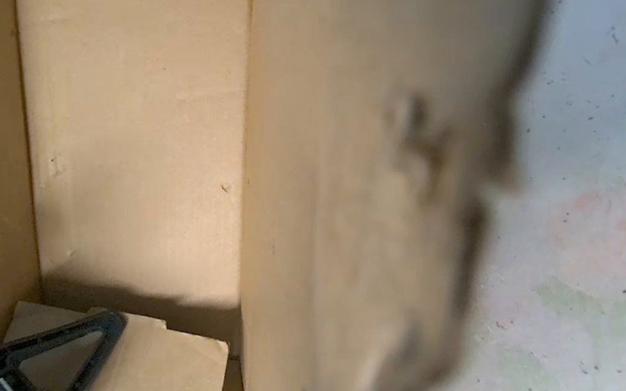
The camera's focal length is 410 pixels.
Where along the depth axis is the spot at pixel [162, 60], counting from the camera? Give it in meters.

0.261m

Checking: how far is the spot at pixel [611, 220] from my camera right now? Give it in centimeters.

20.5cm

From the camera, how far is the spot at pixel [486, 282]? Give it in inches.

9.1in

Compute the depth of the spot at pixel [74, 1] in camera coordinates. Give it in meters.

0.256m

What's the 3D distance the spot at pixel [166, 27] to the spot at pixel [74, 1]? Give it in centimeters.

6.0cm

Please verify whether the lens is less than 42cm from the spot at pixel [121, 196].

Yes

